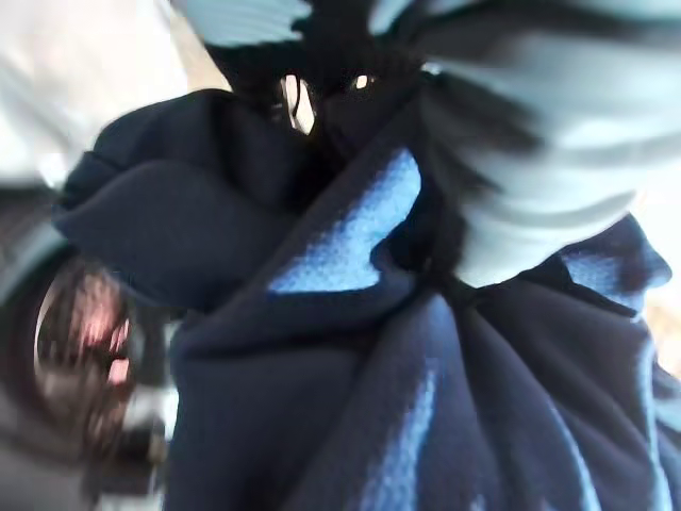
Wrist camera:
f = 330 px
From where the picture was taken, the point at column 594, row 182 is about 5.0 cm away.
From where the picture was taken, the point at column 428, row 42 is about 4.8 cm away.
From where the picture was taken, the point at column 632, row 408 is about 7.4 cm away.
